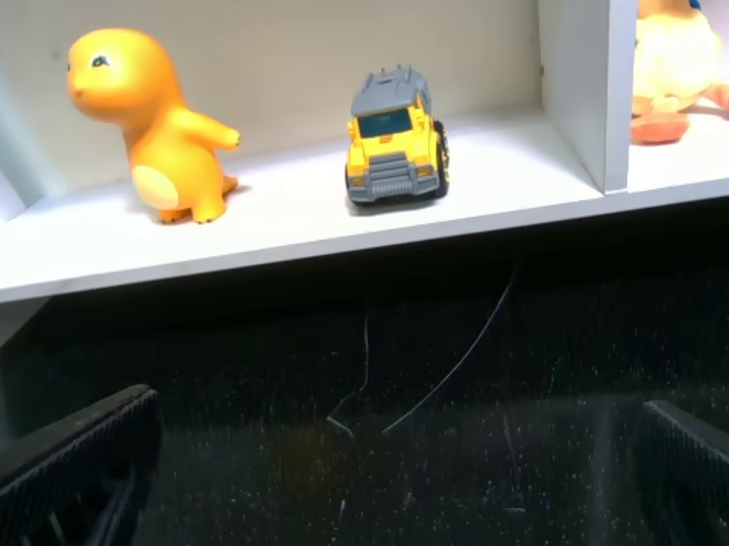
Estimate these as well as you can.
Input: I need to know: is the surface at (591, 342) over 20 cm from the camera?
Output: Yes.
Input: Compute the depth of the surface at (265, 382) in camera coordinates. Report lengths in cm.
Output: About 34.5 cm.
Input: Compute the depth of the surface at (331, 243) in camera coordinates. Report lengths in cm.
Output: About 31.1 cm.
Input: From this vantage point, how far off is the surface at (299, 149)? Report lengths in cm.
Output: About 47.7 cm.
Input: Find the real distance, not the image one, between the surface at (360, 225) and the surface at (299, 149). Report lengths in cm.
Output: About 19.5 cm.
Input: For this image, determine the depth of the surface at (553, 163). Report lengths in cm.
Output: About 32.4 cm.
